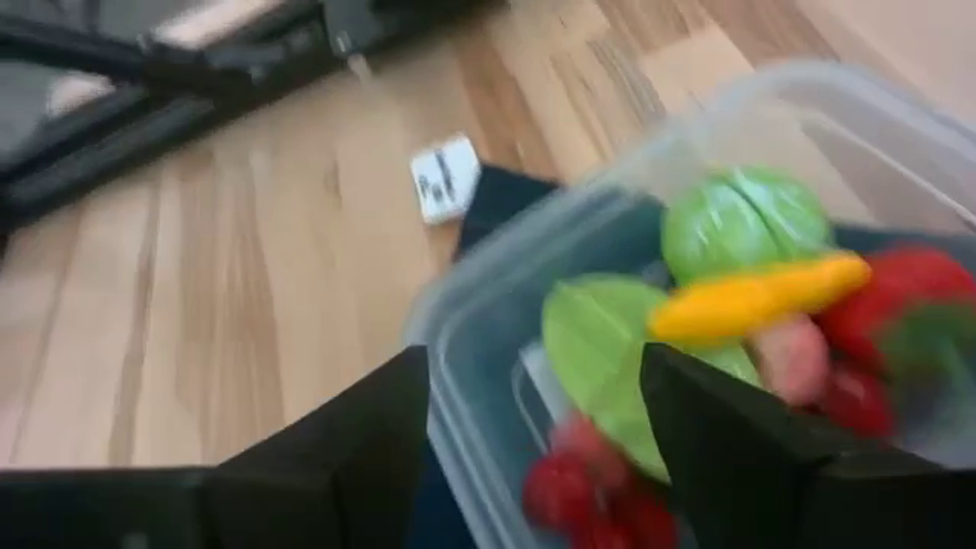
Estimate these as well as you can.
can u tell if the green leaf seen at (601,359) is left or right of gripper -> right
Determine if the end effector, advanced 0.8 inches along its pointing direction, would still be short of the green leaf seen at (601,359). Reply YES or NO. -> YES
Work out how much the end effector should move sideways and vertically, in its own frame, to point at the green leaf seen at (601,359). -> right: 0.9 inches, then down: 0.8 inches
